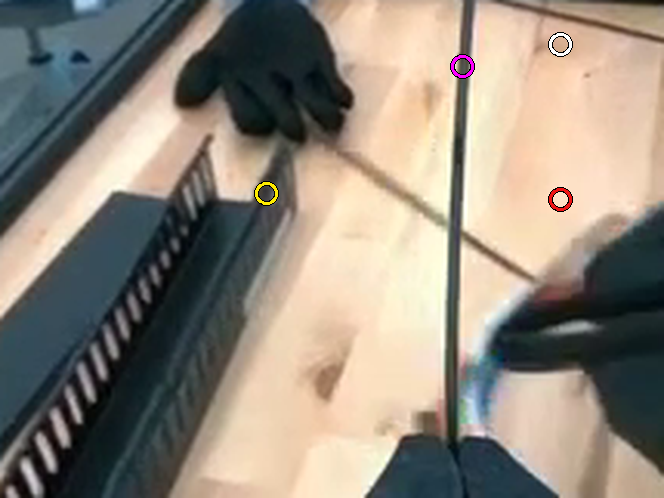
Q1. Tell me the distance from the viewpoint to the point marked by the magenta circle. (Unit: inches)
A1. Approximately 26.4 inches

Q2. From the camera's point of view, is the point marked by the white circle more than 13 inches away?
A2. Yes

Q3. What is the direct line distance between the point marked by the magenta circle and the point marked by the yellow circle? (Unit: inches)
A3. Approximately 6.7 inches

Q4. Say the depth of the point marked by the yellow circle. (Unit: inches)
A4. Approximately 23.5 inches

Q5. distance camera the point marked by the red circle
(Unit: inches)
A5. Approximately 23.1 inches

